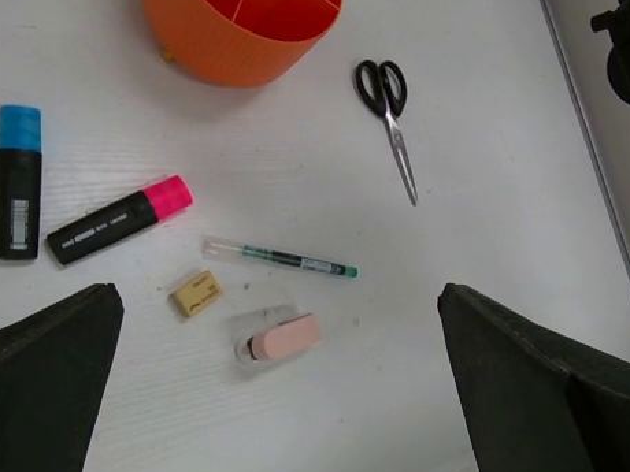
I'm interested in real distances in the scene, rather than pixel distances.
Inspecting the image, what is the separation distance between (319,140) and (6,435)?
17.11 inches

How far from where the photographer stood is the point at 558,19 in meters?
0.815

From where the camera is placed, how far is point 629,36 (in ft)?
1.011

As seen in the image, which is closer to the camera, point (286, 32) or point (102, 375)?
point (102, 375)

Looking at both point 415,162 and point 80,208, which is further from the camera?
point 415,162

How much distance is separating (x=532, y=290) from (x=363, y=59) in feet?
1.051

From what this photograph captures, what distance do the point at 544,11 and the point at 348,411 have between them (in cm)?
66.8

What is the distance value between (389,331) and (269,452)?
0.156 meters

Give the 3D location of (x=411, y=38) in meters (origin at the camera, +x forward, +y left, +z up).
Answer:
(0.614, -0.110, 0.225)

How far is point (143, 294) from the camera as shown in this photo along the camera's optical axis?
38.0 centimetres

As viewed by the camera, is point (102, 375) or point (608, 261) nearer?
point (102, 375)

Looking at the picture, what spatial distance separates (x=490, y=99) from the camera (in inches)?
26.23

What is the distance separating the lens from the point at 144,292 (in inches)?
15.01

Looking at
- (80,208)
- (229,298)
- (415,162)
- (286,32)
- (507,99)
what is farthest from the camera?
(507,99)

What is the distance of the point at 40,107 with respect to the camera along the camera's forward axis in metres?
0.374

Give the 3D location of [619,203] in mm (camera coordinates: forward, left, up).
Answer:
(793, -447, 48)

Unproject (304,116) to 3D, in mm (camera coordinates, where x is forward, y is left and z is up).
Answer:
(501, 10, 111)

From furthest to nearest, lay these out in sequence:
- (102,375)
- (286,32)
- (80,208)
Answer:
(286,32), (80,208), (102,375)

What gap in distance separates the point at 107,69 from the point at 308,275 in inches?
9.09

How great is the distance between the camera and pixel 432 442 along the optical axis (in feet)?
1.591

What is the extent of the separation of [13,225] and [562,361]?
0.340 meters

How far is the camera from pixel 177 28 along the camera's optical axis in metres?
0.393

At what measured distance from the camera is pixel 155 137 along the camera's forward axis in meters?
0.416
